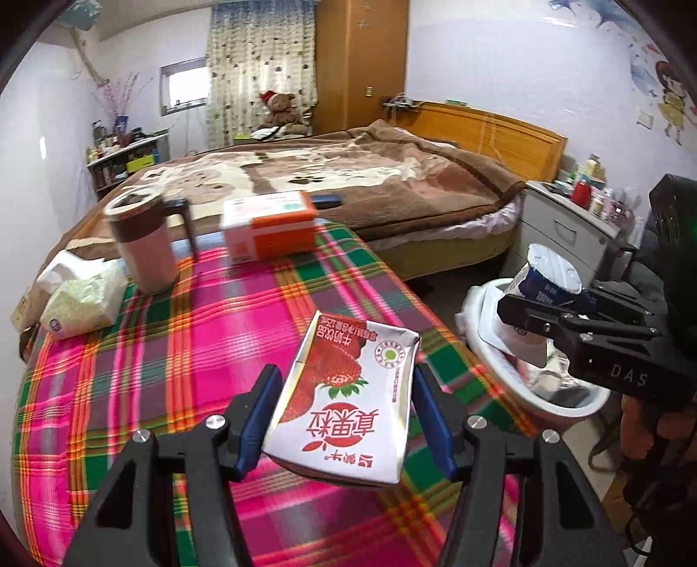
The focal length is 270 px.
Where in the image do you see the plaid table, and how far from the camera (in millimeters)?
(227, 332), 261 millimeters

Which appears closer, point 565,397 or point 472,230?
point 565,397

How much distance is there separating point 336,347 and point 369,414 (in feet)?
0.105

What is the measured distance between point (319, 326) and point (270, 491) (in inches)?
5.31

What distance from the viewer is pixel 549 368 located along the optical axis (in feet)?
0.868

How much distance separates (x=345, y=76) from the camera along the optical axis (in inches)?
58.51

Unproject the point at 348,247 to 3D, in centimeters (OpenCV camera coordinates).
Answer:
(0.5, -7.8, 39.0)

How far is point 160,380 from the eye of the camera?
0.207 m

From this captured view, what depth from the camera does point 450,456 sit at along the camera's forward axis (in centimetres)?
6.7

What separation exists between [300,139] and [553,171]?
1.567 metres

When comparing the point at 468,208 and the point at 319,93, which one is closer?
the point at 468,208

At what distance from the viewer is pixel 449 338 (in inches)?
10.55

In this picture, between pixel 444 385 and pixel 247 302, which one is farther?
pixel 247 302

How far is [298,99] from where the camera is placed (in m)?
1.991

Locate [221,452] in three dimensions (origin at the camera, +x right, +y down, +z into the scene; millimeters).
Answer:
(-37, 46, 66)

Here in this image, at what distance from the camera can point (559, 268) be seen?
12.6 centimetres

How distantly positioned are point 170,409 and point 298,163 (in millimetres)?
1160

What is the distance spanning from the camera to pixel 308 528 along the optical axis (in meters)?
0.132
